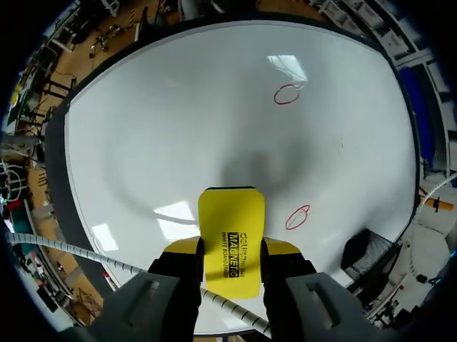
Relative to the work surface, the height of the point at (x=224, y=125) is 0.0 inches.
